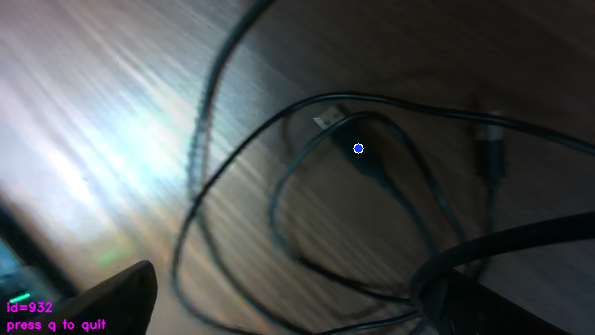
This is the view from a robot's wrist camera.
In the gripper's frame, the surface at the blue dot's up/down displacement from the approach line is 0.6 inches up.
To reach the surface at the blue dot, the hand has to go right.
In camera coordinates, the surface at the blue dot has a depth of 6.0 inches.
